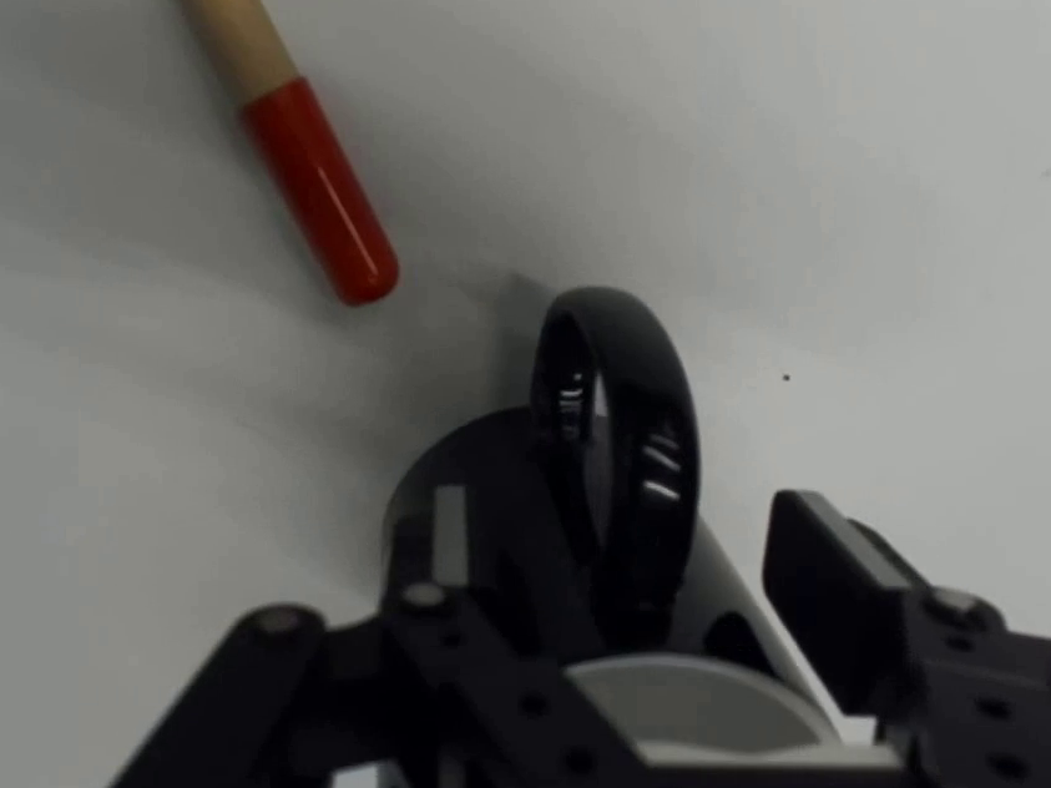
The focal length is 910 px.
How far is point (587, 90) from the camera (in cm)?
21.9
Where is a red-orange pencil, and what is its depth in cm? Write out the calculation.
Pixel: (283, 114)
Edge pixels: (260, 152), (326, 119)
Span in pixels = √((326 − 260)² + (152 − 119)²) = 74 px
Real span ≈ 1.6 cm
Distance = focal length × real span ÷ span in pixels = 910 × 1.6 ÷ 74 = 19.7 cm
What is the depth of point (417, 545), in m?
0.148
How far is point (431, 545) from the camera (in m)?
0.146
